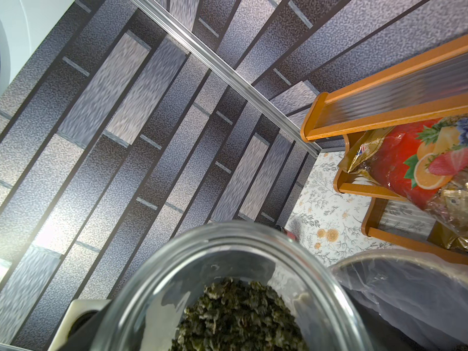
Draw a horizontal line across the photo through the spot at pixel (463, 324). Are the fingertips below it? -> no
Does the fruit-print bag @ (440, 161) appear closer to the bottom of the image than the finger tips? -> no
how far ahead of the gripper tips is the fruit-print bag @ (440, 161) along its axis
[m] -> 0.183
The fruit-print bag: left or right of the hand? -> right
